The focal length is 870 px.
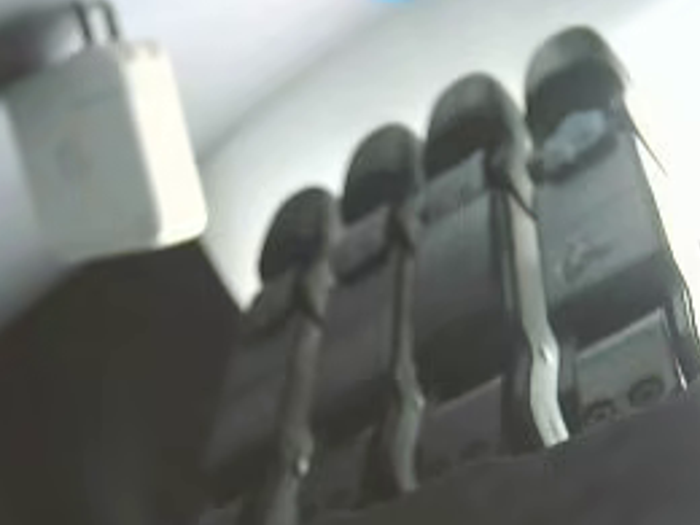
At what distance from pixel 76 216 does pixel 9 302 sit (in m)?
0.410

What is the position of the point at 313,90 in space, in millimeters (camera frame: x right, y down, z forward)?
(-25, -112, 588)

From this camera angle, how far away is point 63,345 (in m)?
0.744

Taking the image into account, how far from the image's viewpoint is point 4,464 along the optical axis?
2.454 ft

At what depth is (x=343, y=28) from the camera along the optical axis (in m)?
0.539

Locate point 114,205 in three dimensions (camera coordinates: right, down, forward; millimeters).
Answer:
(-88, -21, 326)

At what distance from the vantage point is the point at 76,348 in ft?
2.419

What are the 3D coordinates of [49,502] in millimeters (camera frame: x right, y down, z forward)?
(-276, 220, 769)

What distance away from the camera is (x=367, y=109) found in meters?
0.583

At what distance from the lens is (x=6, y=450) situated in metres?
0.755

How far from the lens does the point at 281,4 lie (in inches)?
17.40

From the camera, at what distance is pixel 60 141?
329mm

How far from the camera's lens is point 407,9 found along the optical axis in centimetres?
55.0
